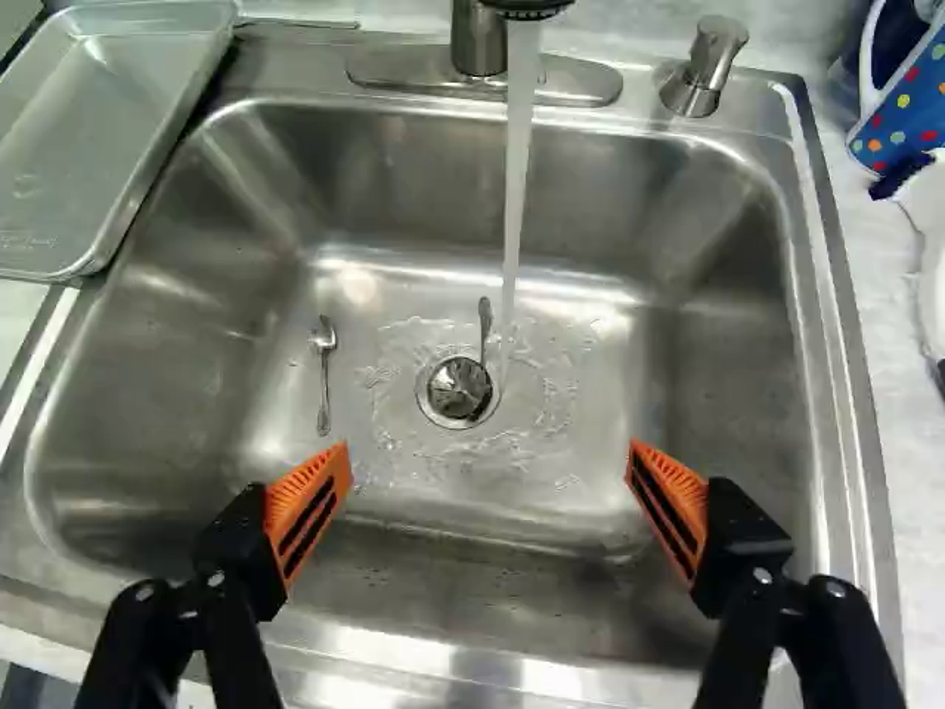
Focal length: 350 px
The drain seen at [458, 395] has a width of 10.2cm.
